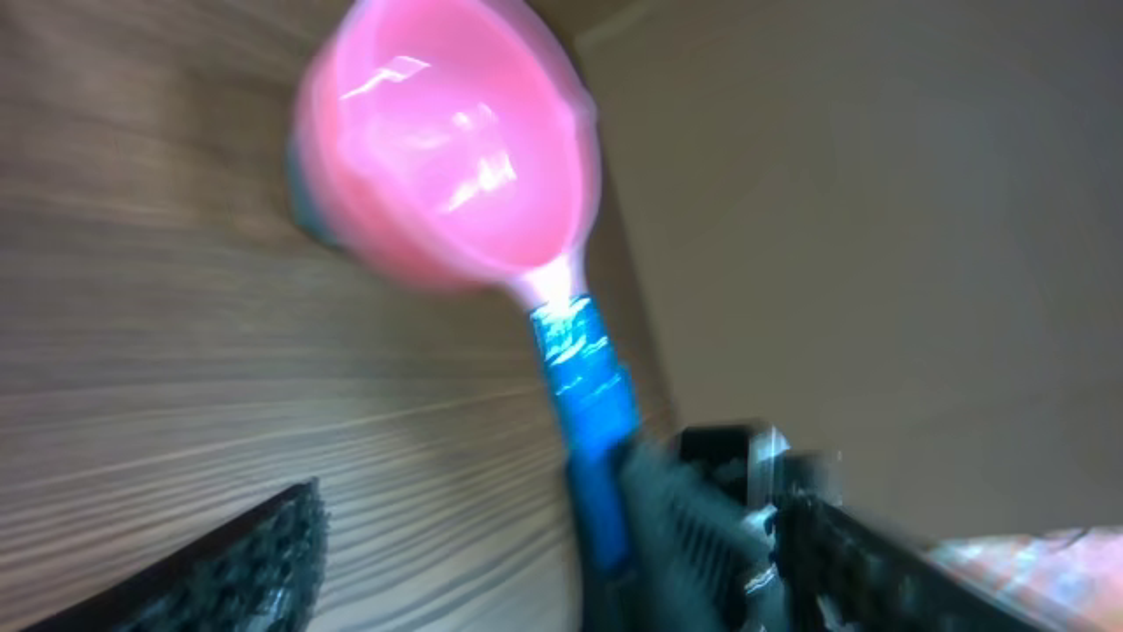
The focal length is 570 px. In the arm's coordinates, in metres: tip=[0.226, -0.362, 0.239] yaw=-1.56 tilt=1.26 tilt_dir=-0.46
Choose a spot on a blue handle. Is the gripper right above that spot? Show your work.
Blue handle: pixel (602, 404)
Going straight down, the gripper lands at: (30, 601)
Error right in the image ~ 0.045 m
Error up in the image ~ 0.042 m
Image right, in the arm's axes = (cos(yaw), sin(yaw)) = (cos(-1.56), sin(-1.56)) = (0.011, -1.000)
Image up, in the arm's axes = (-sin(yaw), cos(yaw)) = (1.000, 0.011)
Move = error right * image right + error up * image up = 0.045 * (0.011, -1.000) + 0.042 * (1.000, 0.011) = (0.042, -0.045) m
New position = tip + move = (0.226, -0.362) + (0.042, -0.045) = (0.268, -0.407) m
Distance to move = sqrt(0.042**2 + (-0.045)**2) = 0.062 m
Lined up (within 0.02 m)? 0.062 >= 0.02, so no
